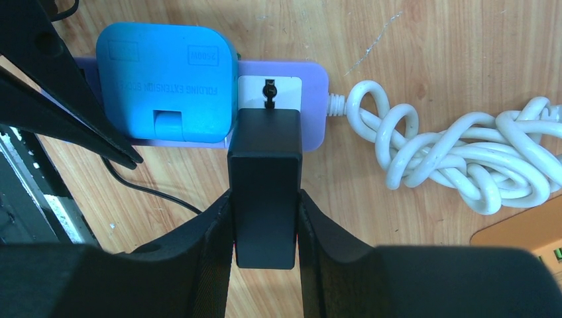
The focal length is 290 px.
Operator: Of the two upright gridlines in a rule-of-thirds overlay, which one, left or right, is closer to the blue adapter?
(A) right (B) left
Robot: (B)
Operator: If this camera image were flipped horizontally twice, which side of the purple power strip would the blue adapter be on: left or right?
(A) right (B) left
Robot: (B)
